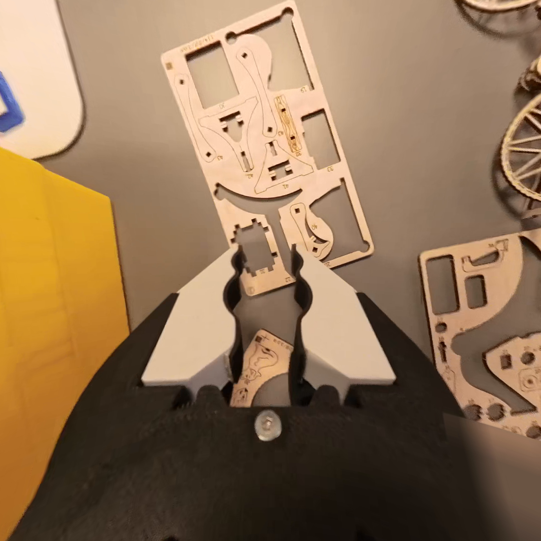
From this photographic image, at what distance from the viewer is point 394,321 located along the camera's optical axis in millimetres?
159

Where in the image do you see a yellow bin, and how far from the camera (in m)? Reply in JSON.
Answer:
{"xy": [52, 292], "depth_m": 0.106}

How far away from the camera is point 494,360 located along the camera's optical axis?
0.512 ft

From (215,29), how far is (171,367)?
0.652ft

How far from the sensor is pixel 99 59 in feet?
0.492

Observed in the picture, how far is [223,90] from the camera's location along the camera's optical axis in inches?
5.85

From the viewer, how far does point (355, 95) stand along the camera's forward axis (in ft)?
0.478

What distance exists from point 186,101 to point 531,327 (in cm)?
27.9

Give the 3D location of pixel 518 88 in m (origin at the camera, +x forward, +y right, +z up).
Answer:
(0.140, 0.153, 0.112)

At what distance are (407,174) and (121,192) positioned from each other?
0.636 feet

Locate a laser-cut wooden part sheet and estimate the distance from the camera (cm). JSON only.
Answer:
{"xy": [263, 140], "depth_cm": 15.0}

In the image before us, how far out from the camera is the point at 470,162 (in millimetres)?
146

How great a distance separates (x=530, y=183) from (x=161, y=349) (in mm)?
227

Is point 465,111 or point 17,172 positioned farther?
point 465,111

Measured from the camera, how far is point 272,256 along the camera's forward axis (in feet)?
0.517

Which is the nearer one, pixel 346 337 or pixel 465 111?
pixel 346 337

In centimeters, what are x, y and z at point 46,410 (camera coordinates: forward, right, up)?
(9.9, -9.8, -6.1)

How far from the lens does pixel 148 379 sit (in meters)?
0.063

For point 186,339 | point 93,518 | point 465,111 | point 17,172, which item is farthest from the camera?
point 465,111
